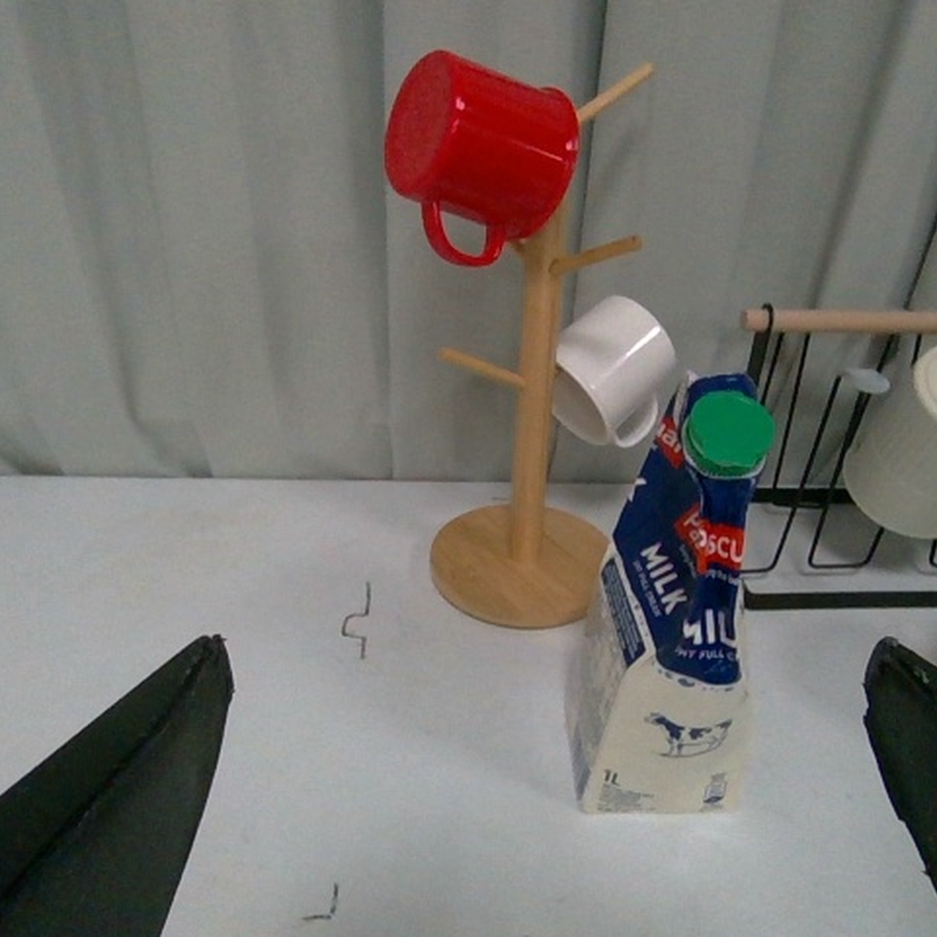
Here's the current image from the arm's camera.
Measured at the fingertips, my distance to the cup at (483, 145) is 0.307m.
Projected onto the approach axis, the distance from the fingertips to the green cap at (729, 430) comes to 0.177m.
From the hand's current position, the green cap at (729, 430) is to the right.
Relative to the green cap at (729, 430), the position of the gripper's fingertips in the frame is lower.
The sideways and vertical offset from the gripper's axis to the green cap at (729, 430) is 0.089m right and 0.057m down.
